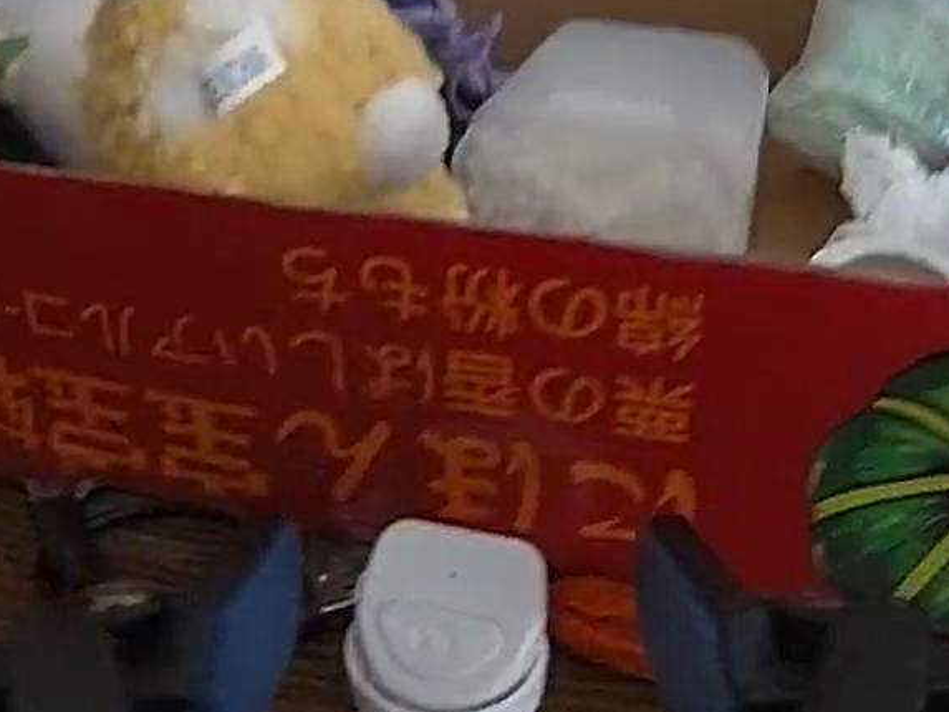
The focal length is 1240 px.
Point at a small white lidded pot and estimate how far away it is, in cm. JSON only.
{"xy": [448, 646], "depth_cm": 16.2}
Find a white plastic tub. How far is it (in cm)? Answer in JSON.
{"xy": [618, 133], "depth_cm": 26.9}
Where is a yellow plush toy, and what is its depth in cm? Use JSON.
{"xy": [237, 67], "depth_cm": 17.3}
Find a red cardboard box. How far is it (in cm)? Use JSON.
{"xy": [303, 365], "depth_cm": 18.4}
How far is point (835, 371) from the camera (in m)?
0.162
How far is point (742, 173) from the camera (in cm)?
27.0
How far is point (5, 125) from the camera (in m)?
0.255
